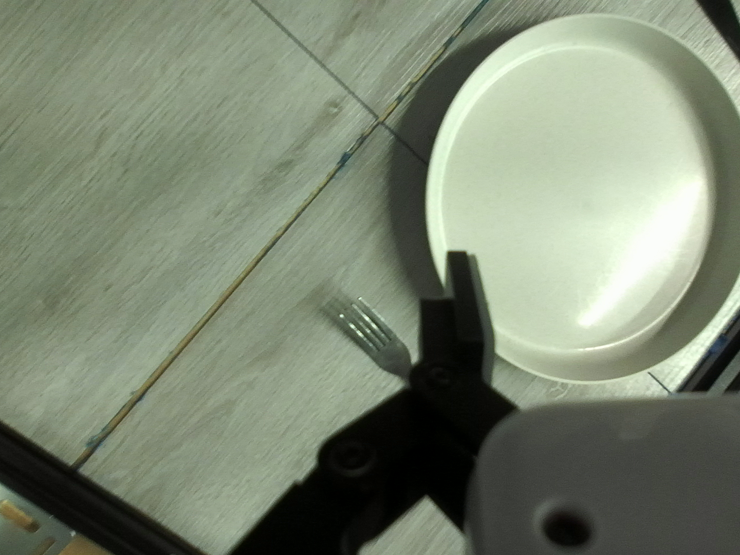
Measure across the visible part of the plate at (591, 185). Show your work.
Actual size ≈ 25.0 cm
Edge pixels: (489, 57), (696, 334)
Apparent size = sqrt((696 - 489)^2 + (334 - 57)^2) = 346 px
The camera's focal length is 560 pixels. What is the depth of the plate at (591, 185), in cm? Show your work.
Depth = focal length * actual size / apparent size = 560 * 25.0 / 346 = 40.5 cm
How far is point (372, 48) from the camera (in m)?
0.359
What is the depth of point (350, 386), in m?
0.374
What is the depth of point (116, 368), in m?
0.341
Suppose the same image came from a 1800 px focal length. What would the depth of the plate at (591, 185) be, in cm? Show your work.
Depth = focal length * actual size / apparent size = 1800 * 25.0 / 346 = 130.1 cm
